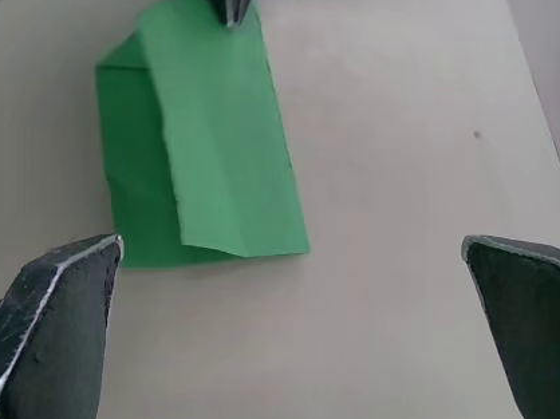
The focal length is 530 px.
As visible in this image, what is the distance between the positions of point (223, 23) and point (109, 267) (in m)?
0.12

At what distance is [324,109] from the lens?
22.8cm

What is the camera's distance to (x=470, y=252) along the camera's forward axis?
10.6 centimetres

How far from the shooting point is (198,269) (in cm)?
17.7

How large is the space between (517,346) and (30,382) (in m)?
0.07

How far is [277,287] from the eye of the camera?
192 mm

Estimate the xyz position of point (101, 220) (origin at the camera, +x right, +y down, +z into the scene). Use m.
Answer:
(-0.058, 0.003, 0.167)

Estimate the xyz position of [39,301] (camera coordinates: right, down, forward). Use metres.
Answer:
(-0.032, 0.012, 0.068)

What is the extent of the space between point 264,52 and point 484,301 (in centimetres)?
13.8

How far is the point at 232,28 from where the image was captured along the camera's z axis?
0.649ft

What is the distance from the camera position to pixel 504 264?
9.2 cm

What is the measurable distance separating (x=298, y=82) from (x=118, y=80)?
0.08 meters

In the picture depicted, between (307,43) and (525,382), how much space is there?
18.2 cm

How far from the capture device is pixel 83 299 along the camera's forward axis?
0.265 ft

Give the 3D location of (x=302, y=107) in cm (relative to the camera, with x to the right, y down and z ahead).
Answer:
(0.9, -4.3, 22.2)

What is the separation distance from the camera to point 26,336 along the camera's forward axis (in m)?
0.06

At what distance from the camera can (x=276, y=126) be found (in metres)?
0.20
